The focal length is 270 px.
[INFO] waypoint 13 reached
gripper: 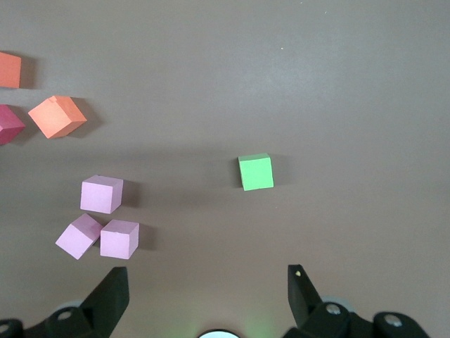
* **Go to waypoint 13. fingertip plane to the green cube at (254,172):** 36.6cm
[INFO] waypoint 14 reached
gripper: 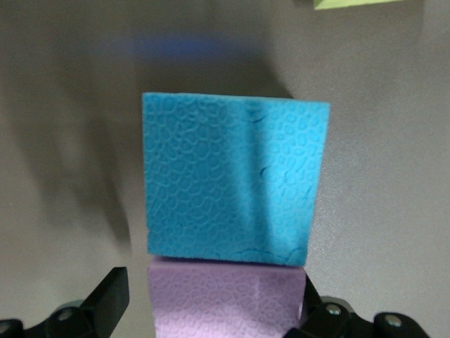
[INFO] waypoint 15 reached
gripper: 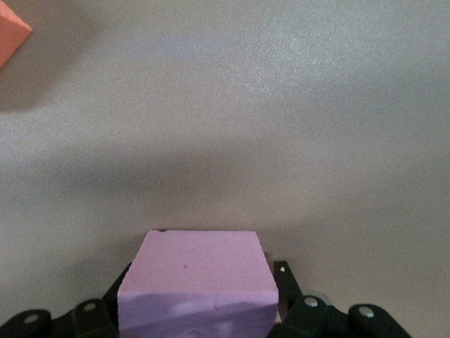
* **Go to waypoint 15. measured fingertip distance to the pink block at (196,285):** 5.7cm
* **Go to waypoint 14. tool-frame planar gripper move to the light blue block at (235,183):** Right: 1.3cm / up: 6.3cm
